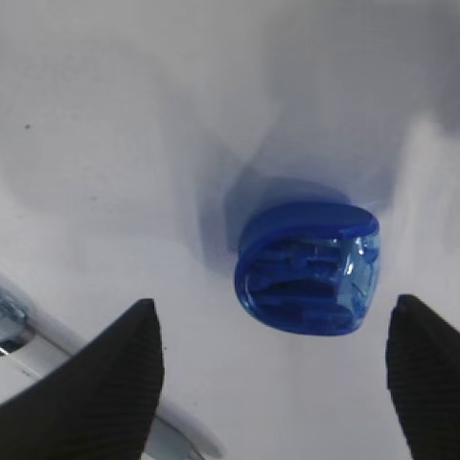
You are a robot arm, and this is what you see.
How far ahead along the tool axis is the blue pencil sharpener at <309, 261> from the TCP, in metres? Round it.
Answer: 0.01 meters
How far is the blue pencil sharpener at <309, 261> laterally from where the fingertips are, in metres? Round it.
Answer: 0.01 meters to the right
